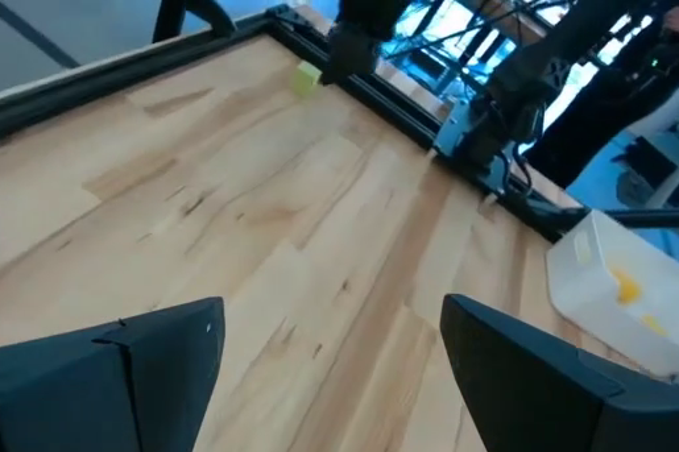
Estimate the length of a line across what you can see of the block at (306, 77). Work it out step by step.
Physical size: about 4.1 cm
Edges: (298, 95), (312, 66)
Size in pixels = sqrt((312 - 298)^2 + (95 - 66)^2) = 32 px
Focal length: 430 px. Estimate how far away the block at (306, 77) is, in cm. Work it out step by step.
Depth = focal length * physical size / size in pixels = 430 * 4.1 / 32 = 55.1 cm
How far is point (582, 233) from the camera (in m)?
0.540
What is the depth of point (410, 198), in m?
0.538
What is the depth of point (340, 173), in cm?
50.8
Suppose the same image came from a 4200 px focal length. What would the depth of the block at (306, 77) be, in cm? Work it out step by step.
Depth = focal length * physical size / size in pixels = 4200 * 4.1 / 32 = 538.1 cm
